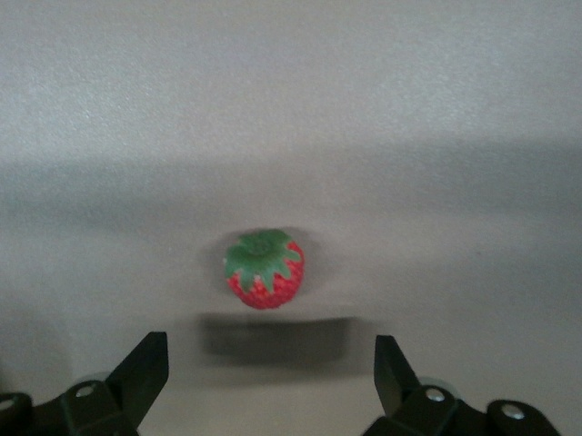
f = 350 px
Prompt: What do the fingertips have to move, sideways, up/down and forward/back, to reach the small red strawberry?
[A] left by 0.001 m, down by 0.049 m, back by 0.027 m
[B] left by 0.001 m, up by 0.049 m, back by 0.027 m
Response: B

